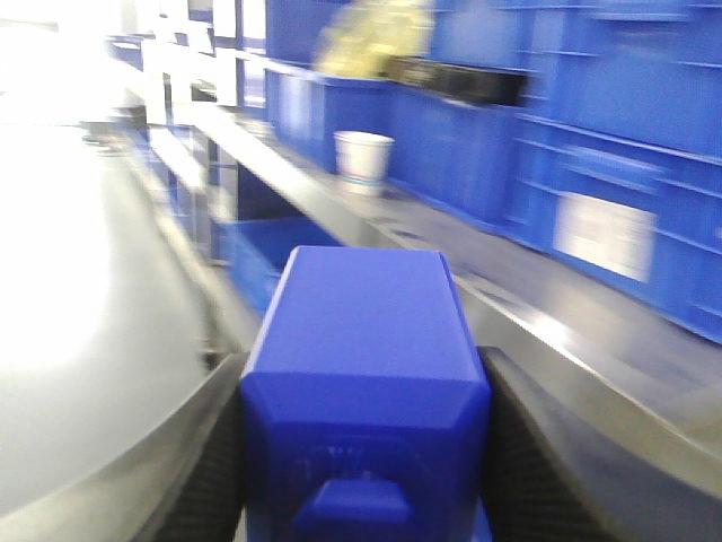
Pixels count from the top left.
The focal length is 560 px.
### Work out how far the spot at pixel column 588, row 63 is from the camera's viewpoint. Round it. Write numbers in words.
Sixty-seven centimetres

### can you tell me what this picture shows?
a shiny blue blocky object sits between dark gripper fingers up close, with metal surfaces, blue plastic bins and a white cup blurred behind it.

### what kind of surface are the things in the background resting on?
they're resting on a shiny, silvery metal shelf or counter.

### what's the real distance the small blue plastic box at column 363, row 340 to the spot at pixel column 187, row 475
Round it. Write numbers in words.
Four centimetres

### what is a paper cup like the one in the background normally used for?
it's normally used for holding a drink.

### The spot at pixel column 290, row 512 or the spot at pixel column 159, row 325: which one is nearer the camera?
The spot at pixel column 290, row 512

